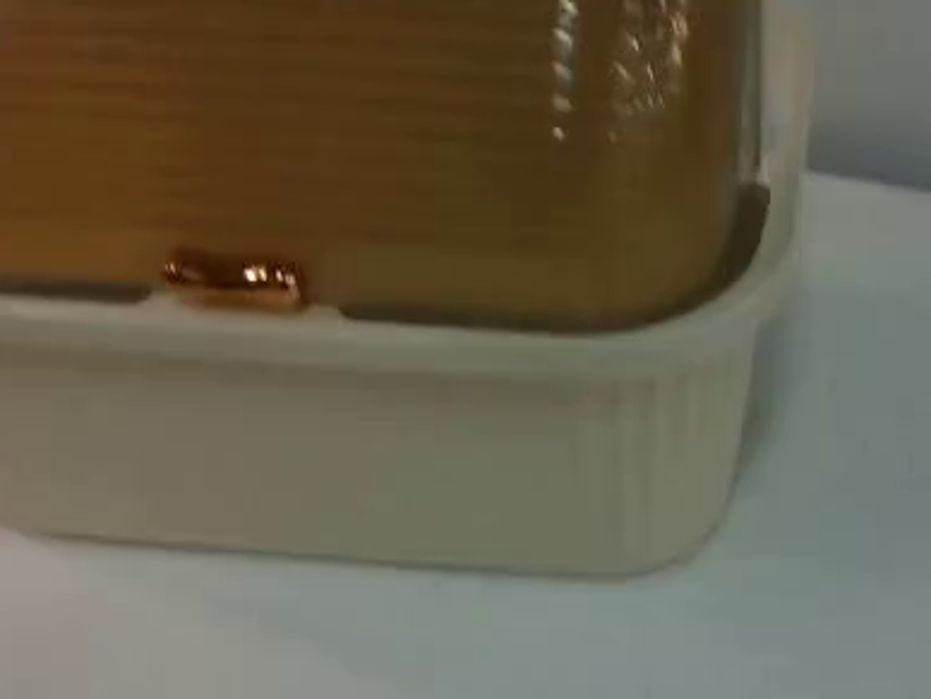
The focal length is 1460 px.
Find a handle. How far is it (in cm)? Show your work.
Position in the image: (236, 279)
Edges: (161, 274), (302, 289)
Apparent size = √((302 − 161)² + (289 − 274)²) = 142 px
Real size ≈ 4.1 cm
Distance = focal length × real size ÷ apparent size = 1460 × 4.1 ÷ 142 = 42.2 cm
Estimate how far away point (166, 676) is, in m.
0.525
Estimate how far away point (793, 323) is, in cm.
66.0
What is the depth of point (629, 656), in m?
0.532
